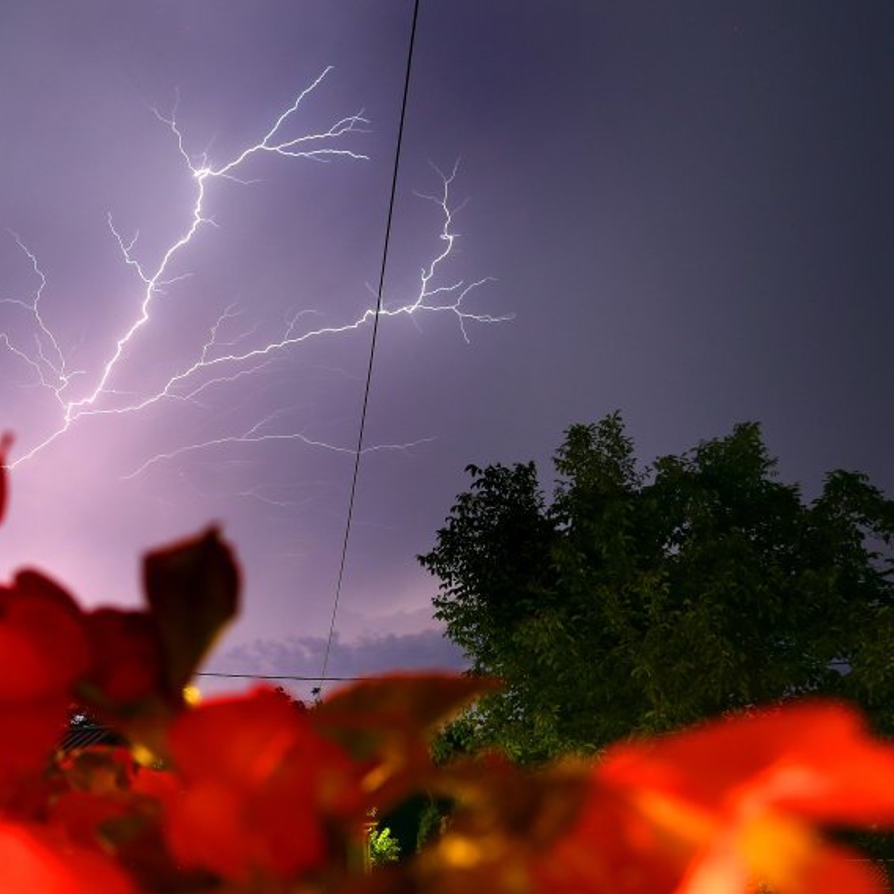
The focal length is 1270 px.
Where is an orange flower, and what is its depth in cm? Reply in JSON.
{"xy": [254, 787], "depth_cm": 21.5}
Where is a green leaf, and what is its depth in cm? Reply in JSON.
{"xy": [189, 605], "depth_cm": 24.9}
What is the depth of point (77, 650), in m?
0.244
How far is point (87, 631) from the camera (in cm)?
25.2
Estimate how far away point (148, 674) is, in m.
0.246
